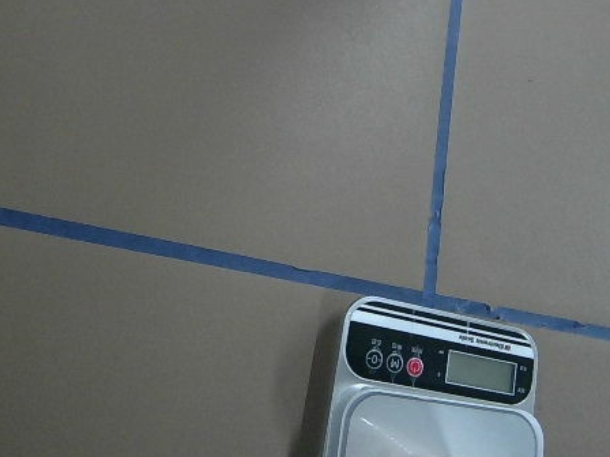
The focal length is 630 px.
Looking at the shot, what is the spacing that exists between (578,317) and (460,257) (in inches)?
4.36

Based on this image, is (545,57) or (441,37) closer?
(441,37)

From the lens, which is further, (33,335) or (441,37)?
(441,37)

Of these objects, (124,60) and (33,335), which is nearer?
(33,335)

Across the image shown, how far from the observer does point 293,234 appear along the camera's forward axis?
413mm

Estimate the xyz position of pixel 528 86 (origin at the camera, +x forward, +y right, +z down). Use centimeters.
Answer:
(49.8, 17.8, -11.3)

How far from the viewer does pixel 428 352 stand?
1.368ft

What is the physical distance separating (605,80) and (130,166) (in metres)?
0.397

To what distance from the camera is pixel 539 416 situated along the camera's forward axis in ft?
1.522

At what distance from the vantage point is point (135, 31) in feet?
1.283

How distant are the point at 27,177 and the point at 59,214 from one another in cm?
2.7

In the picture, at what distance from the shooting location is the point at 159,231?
38.3 cm

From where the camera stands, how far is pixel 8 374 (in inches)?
13.60

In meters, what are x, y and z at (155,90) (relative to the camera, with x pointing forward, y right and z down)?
(0.392, -0.093, -0.086)

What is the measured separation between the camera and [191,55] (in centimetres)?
40.3

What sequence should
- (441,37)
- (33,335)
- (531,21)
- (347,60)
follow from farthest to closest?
(531,21), (441,37), (347,60), (33,335)

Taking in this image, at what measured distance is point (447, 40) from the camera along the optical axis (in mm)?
476

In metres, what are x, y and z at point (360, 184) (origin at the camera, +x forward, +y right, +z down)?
(0.435, 0.038, -0.031)

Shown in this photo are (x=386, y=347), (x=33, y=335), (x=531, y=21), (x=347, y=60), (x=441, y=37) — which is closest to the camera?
(x=33, y=335)

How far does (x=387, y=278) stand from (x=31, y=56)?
0.867 ft

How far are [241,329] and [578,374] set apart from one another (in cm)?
26.2

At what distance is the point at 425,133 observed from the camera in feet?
1.505

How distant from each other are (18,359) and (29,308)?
2.8 centimetres
